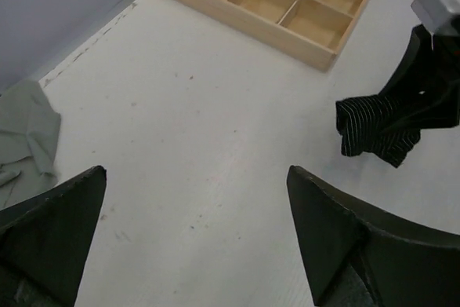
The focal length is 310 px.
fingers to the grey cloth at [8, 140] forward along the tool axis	19.4 cm.
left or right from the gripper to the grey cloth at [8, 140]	Left.
